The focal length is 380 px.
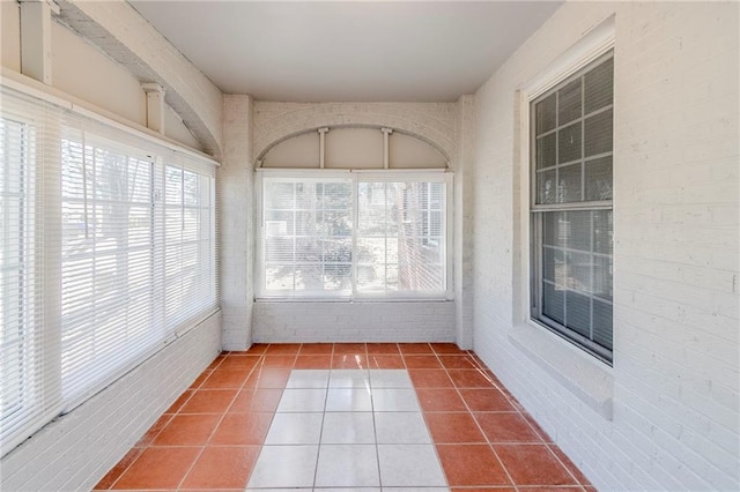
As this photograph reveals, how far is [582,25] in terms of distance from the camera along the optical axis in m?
2.21

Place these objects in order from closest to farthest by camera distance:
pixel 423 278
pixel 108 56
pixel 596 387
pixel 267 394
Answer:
pixel 596 387
pixel 108 56
pixel 267 394
pixel 423 278

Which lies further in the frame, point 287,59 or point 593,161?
point 287,59

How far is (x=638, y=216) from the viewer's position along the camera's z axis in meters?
1.78

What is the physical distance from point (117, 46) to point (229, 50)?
2.74 ft

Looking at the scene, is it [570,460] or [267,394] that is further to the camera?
[267,394]

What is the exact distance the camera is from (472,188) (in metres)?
4.16

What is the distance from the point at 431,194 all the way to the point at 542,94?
1764mm

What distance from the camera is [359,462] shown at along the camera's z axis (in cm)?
228

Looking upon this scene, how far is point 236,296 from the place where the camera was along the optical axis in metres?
4.14

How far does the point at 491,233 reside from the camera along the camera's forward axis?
3.61 metres

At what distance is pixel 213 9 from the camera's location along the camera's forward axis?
245 cm

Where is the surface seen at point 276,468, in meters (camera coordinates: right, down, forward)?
(-0.55, 1.32, 2.23)

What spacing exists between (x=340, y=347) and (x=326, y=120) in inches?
103

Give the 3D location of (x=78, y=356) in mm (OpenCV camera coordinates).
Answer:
(-1614, 611, 2078)

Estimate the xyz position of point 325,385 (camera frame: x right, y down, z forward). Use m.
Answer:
(-0.39, 1.23, 3.33)

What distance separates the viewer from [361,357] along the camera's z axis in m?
4.00

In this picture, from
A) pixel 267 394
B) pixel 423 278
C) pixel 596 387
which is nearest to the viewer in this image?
pixel 596 387

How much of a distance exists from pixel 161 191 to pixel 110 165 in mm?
566

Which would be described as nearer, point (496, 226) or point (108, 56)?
point (108, 56)

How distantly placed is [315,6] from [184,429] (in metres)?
2.99

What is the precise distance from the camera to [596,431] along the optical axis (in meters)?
2.08

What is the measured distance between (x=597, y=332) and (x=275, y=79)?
3390mm
